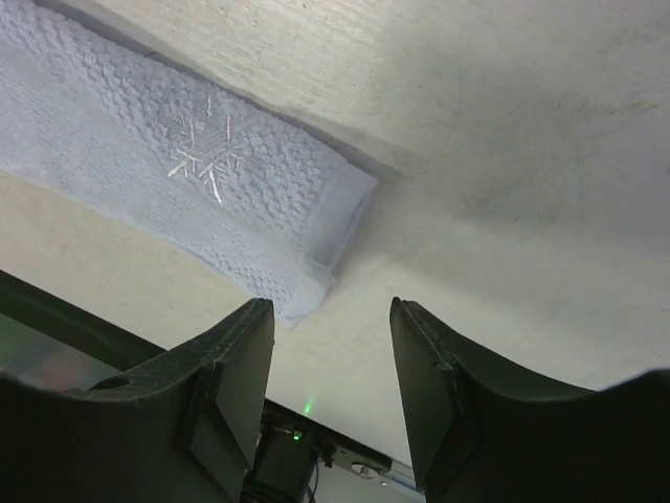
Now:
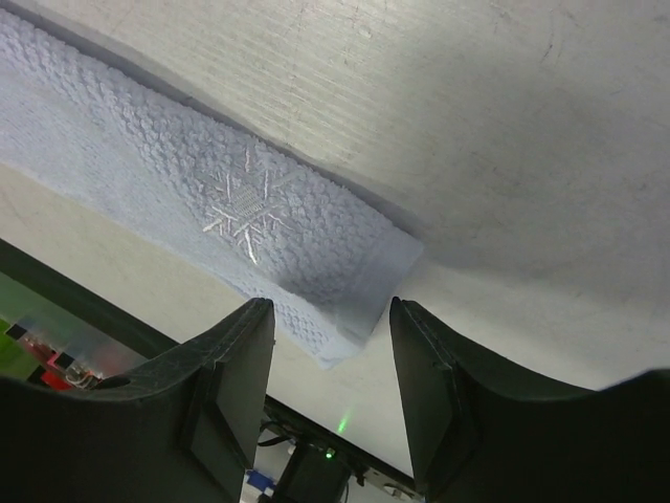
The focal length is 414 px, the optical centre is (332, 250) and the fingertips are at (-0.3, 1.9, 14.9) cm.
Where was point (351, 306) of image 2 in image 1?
[312, 240]
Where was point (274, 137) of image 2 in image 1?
[237, 87]
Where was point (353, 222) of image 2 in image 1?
[311, 157]
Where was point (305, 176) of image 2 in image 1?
[265, 119]
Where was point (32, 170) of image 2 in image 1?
out of view
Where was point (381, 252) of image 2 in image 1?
[338, 182]
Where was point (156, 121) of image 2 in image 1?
[118, 67]
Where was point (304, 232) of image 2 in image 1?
[266, 167]
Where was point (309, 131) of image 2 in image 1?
[271, 78]
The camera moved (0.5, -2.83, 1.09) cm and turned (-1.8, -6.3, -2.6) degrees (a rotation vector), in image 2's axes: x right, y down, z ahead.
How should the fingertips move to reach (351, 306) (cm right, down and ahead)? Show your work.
Same point in image 1: (312, 240)
Lens distortion: small
Corrected for the turn = (312, 240) rotated by (1.8, 6.3, 2.6) degrees = (358, 227)
Shift in y = 227 - 306 = -79 px
Pixels from centre = 227 - 250 = -23 px
Depth = (focal length * move down - pixels from centre * move ahead) / shift = (414 * (-2.83) - (-23) * 1.09) / (-79) = (-1171.62 - (-25.07)) / (-79) = -1146.55 / (-79) = 14.5 cm
Right of the camera = (x - centre x) * depth / focal length = (351 - 332) * 14.5 / 414 = 0.7 cm
Down from the camera = (y - centre y) * depth / focal length = (306 - 250) * 14.5 / 414 = 2.0 cm
Offset = (right, down, depth) - fingertips = (0.7, 2.0, 14.5) - (-0.3, 1.9, 14.9) = (1.0, 0.1, -0.4) cm
Between the fingers? yes
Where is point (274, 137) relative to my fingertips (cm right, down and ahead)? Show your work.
Same point in image 1: (237, 87)
Lens distortion: small
Corrected for the turn = (237, 87) rotated by (1.8, 6.3, 2.6) degrees = (291, 72)
Shift in y = 72 - 137 = -65 px
Pixels from centre = 72 - 250 = -178 px
Depth = (focal length * move down - pixels from centre * move ahead) / shift = (414 * (-2.83) - (-178) * 1.09) / (-65) = (-1171.62 - (-194.02)) / (-65) = -977.6 / (-65) = 15.0 cm
Right of the camera = (x - centre x) * depth / focal length = (274 - 332) * 15.0 / 414 = -2.1 cm
Down from the camera = (y - centre y) * depth / focal length = (137 - 250) * 15.0 / 414 = -4.1 cm
Offset = (right, down, depth) - fingertips = (-2.1, -4.1, 15.0) - (-0.3, 1.9, 14.9) = (-1.8, -6.0, 0.1) cm
Between the fingers? no
